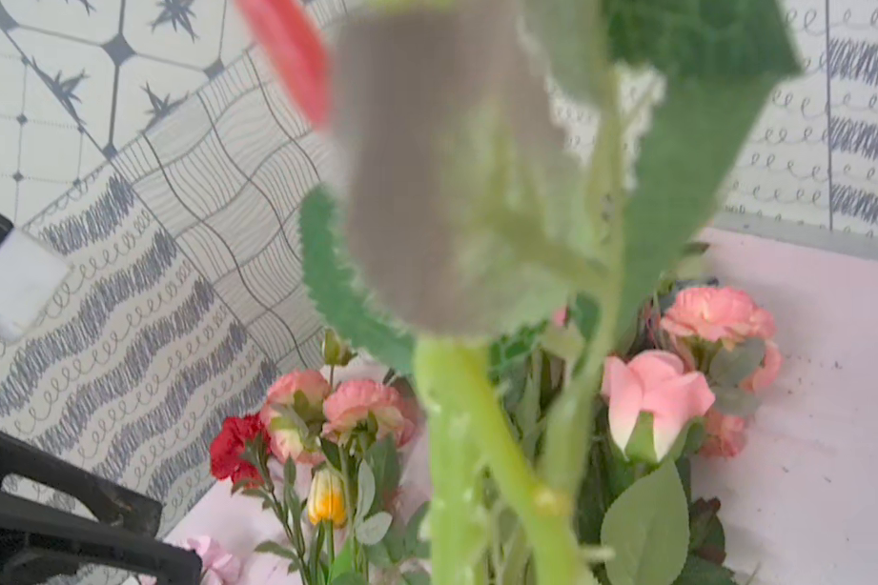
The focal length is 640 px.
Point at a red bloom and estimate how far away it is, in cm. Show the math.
Position in the image: (241, 430)
Endpoints: (238, 416), (238, 487)
Span in the image = 487 - 416 = 71 px
True span: about 5.9 cm
Depth = focal length * true span / span in the image = 640 * 5.9 / 71 = 53.2 cm
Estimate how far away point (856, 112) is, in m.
0.445
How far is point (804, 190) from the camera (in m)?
0.514
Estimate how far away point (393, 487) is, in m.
0.502
